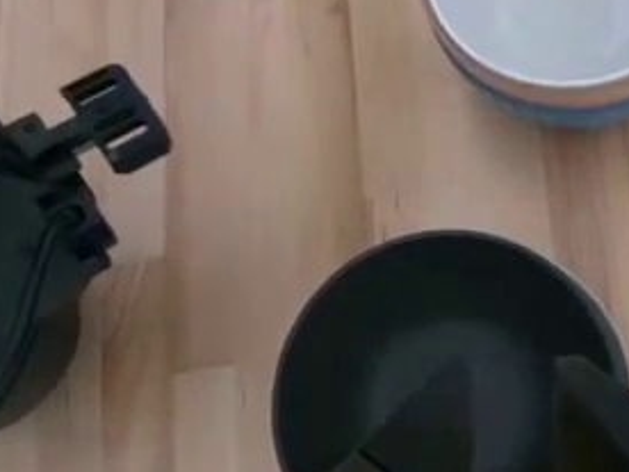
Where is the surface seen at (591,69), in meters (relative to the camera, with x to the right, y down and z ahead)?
(0.145, -0.088, 0.373)

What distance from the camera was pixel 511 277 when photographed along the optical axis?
1.081 feet

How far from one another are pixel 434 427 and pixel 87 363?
18.29 inches

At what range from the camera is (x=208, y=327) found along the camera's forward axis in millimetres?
488

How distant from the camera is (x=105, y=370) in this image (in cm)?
50.6

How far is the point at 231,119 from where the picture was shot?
524mm

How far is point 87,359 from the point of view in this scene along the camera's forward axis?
0.51m

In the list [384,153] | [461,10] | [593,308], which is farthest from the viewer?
[384,153]

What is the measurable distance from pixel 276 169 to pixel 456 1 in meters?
0.17

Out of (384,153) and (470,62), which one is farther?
(384,153)

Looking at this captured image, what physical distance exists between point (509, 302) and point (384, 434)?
0.27m

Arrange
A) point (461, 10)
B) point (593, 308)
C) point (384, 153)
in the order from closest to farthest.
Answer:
point (593, 308) < point (461, 10) < point (384, 153)

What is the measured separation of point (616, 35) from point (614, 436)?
0.35m

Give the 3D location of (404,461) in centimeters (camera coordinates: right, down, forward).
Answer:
(0.9, 2.2, 7.1)

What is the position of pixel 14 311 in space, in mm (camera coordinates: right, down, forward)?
(-125, 33, 345)

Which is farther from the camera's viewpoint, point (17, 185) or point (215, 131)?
point (215, 131)

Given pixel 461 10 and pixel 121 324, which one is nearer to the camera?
pixel 461 10

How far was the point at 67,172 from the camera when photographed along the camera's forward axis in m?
0.39

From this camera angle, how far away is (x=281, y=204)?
493mm

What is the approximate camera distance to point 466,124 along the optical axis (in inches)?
18.18

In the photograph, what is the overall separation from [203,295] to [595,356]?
10.54 inches

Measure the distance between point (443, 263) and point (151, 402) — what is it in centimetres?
23.5

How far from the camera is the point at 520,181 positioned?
1.440ft
